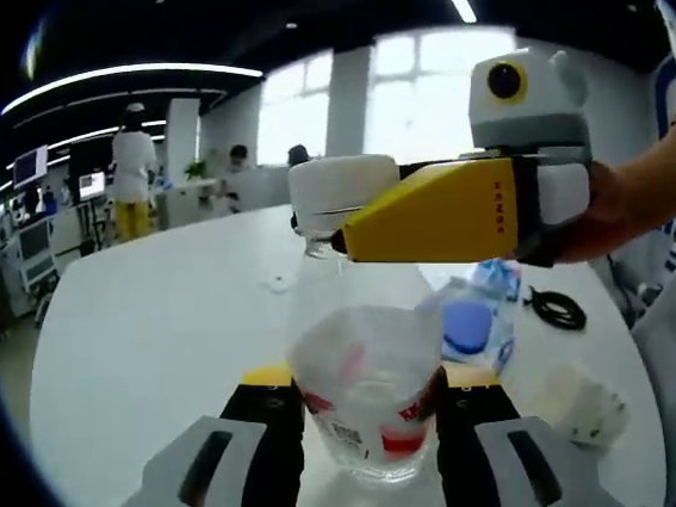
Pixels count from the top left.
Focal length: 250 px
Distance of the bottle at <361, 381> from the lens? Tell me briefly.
That's 74 millimetres.
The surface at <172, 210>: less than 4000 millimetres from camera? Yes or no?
Yes.
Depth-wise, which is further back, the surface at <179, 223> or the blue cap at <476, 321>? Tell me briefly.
That would be the surface at <179, 223>.
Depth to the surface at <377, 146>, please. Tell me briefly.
Looks like 2790 millimetres.
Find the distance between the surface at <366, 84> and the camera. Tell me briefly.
Roughly 2611 millimetres.
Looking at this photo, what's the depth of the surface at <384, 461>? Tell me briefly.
88 millimetres.
